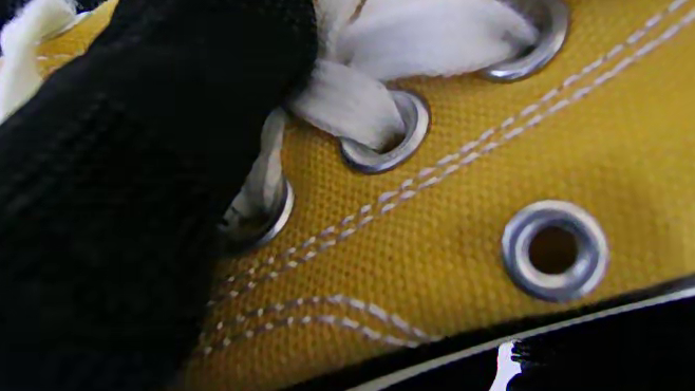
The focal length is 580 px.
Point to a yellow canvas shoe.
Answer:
(688, 60)

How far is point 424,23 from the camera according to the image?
0.07m

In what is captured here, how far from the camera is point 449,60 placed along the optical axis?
0.07 m

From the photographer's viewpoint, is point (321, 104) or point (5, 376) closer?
point (5, 376)

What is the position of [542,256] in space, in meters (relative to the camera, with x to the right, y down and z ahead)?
(0.021, 0.007, 0.062)

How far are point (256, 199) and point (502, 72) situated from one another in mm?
36

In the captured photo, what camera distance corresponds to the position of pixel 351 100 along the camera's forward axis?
74 millimetres

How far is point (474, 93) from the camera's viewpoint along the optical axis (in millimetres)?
69

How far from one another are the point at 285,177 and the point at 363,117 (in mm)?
13

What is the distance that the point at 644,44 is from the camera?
60 mm

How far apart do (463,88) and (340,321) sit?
3.2 centimetres

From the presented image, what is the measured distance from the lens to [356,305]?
6.9 cm

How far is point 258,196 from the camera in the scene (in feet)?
0.26

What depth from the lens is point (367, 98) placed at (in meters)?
0.07

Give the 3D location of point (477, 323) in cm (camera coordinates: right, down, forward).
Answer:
(1.4, 1.4, 6.3)
